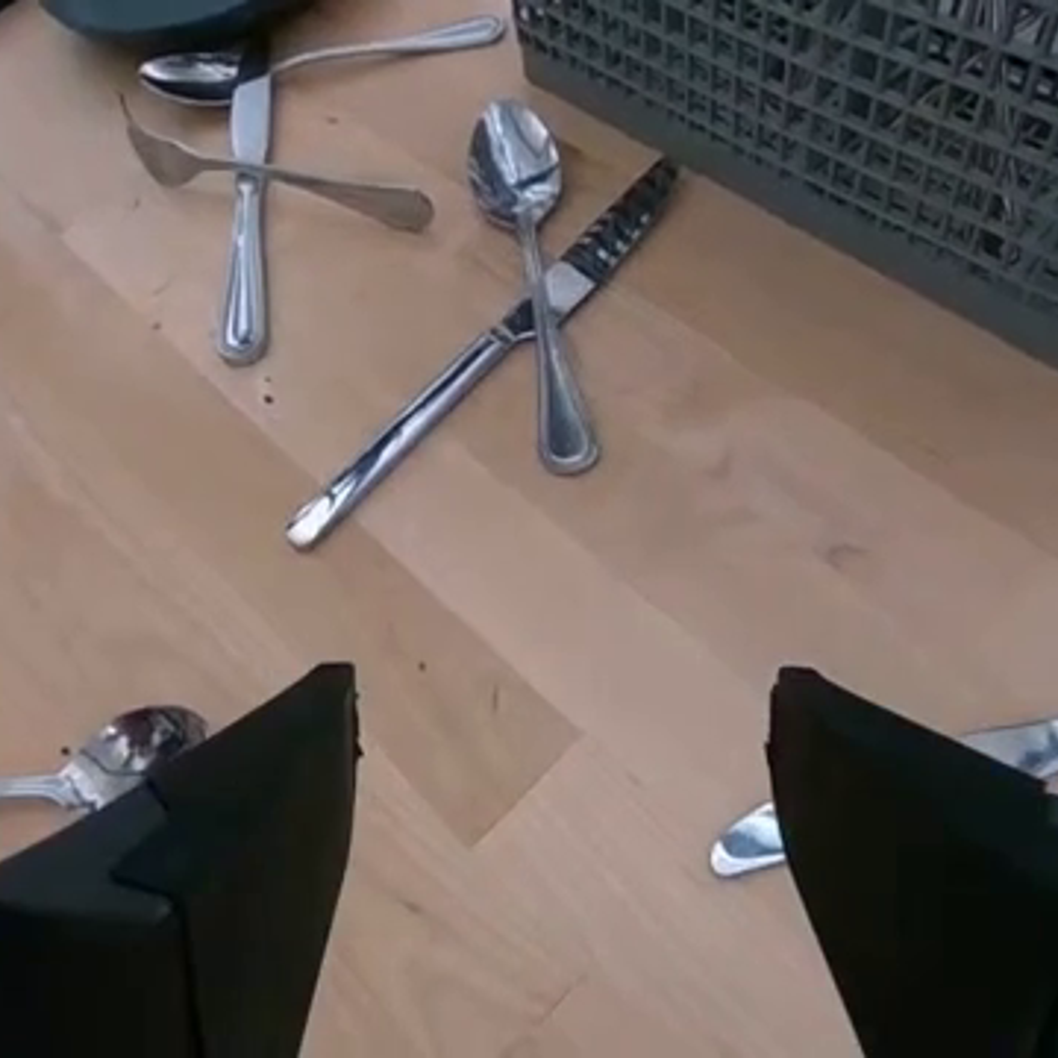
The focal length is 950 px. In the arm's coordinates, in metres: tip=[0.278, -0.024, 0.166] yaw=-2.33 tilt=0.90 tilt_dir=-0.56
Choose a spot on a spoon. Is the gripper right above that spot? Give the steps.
Spoon: at (515, 174)
Going straight down, the gripper lands at: (671, 915)
Gap right in the image ≈ -0.036 m
Gap up in the image ≈ 0.285 m
Image right, in the arm's axes = (cos(yaw), sin(yaw)) = (cos(-2.33), sin(-2.33)) = (-0.688, -0.725)
Image up, in the arm's axes = (-sin(yaw), cos(yaw)) = (0.725, -0.688)
Move = gap right * image right + gap up * image up = -0.036 * (-0.688, -0.725) + 0.285 * (0.725, -0.688) = (0.231, -0.170) m
Goal = tip + move = (0.278, -0.024) + (0.231, -0.170) = (0.509, -0.194) m
Length of the move = sqrt(0.231^2 + (-0.170)^2) = 0.287 m
Lined up (within 0.02 m)? 0.287 >= 0.02, so no
